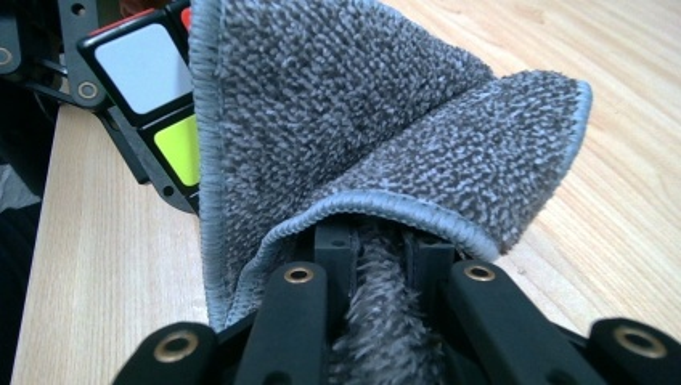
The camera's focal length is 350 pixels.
<question>Is point [341, 153] farther from the camera than point [672, 273]?</question>
<answer>Nope.</answer>
<question>Between point [352, 344] and the cube at [153, 79], what's the distance? (in centimetres)</question>
<answer>9.4cm.</answer>
<question>The folded grey cloth at [362, 121] — depth? (in centimetres)</question>
<answer>9.1cm.</answer>
<question>Depth of point [352, 344] from the viewer? (in centimetres)</question>
<answer>7.0cm.</answer>
